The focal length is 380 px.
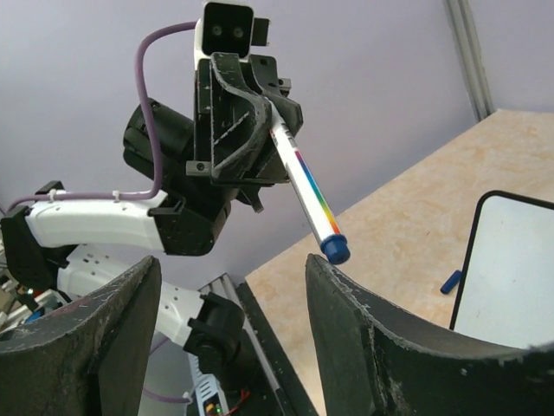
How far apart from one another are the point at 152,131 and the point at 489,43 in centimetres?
81.2

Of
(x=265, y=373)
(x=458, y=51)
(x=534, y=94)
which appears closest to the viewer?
(x=265, y=373)

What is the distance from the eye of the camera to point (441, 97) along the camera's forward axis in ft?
2.989

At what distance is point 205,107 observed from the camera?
11.04 inches

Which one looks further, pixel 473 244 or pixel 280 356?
pixel 280 356

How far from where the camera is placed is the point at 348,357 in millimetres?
94

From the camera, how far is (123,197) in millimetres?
422

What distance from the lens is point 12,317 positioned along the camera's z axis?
1131mm

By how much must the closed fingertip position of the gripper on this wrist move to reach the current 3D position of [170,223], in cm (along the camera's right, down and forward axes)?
(-9.9, -0.5, 25.0)

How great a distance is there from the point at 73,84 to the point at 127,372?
0.690 meters

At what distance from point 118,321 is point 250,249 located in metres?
0.777

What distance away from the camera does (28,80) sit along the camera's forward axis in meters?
0.617

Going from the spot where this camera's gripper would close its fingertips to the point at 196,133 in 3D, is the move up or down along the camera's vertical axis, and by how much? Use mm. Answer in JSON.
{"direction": "up", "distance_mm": 79}

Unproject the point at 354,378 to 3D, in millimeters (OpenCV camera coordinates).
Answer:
(18, 40, 89)

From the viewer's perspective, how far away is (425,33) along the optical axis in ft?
2.783

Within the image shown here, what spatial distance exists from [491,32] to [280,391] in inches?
32.50

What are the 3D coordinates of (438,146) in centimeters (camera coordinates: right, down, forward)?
(39.1, -14.9, 94.8)

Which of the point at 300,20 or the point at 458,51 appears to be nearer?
the point at 300,20

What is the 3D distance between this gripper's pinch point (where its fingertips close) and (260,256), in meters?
0.735

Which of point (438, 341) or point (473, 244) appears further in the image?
point (473, 244)

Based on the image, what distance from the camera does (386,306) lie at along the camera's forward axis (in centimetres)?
9.5

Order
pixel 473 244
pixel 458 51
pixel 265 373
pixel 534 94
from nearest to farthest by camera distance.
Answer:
pixel 473 244 < pixel 265 373 < pixel 534 94 < pixel 458 51

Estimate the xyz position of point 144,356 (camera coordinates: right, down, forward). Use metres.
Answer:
(-0.043, 0.048, 0.116)

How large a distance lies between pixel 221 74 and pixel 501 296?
33.0cm

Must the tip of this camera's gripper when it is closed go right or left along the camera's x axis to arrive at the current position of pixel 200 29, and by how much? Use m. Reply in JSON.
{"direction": "left", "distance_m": 0.047}

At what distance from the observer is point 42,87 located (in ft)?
2.061

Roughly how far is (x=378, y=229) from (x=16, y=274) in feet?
2.003
